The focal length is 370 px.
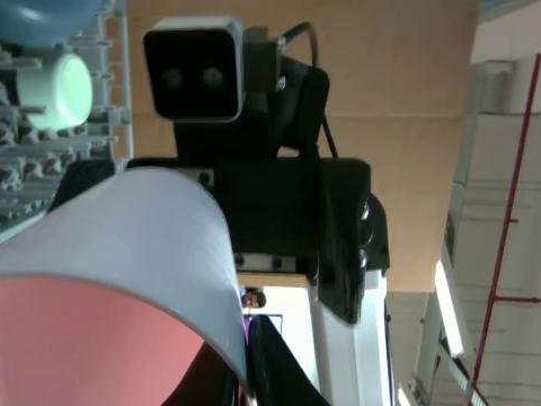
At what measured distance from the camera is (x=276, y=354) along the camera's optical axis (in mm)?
72

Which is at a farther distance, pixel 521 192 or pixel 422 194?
pixel 521 192

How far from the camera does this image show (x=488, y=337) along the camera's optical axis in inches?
125.38

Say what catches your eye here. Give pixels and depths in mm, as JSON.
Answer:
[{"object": "pale mint bowl", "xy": [65, 91], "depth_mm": 452}]

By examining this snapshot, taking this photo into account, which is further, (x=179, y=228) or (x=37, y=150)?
(x=37, y=150)

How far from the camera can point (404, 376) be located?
12.332ft

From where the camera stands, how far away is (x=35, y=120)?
461 millimetres

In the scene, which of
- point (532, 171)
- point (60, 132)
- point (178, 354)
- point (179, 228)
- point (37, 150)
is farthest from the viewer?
point (532, 171)

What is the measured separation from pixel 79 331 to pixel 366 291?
20.7cm

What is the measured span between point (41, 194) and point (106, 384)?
0.46 metres

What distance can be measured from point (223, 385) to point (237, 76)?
0.14m

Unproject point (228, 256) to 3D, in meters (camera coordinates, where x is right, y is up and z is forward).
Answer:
(-0.012, -0.015, 0.100)

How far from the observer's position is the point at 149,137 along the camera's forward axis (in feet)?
2.62

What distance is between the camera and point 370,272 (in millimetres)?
258

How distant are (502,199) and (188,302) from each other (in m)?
3.41

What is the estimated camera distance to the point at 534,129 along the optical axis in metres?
2.80

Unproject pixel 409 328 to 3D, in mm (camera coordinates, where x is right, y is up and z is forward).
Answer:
(1335, -1216, 3627)

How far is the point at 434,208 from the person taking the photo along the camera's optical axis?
843 millimetres
